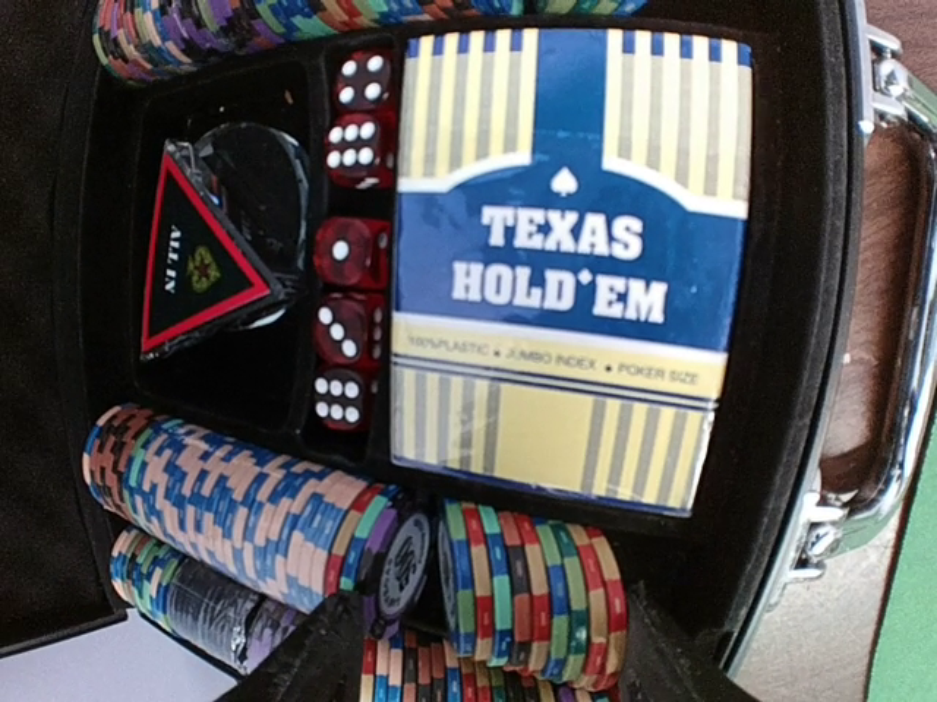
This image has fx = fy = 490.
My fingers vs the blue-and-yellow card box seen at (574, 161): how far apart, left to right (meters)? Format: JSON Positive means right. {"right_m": 0.015}
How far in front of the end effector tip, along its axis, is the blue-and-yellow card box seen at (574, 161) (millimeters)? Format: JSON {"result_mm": 24}
